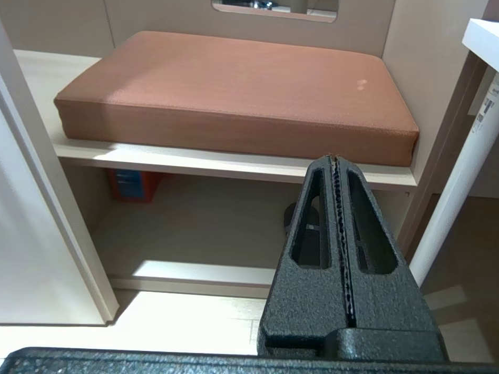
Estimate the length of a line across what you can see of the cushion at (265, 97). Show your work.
Physical span ≈ 65.1 cm
Edge pixels: (72, 81), (409, 110)
Apparent span = sqrt((409 - 72)^2 + (110 - 81)^2) = 338 px
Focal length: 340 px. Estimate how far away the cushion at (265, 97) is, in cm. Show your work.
Distance from the camera = focal length * physical span / apparent span = 340 * 65.1 / 338 = 65.5 cm
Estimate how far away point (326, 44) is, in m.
0.936
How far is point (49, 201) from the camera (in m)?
0.559
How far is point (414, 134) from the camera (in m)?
0.633
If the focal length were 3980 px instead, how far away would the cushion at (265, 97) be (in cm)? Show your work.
Distance from the camera = focal length * physical span / apparent span = 3980 * 65.1 / 338 = 766.6 cm
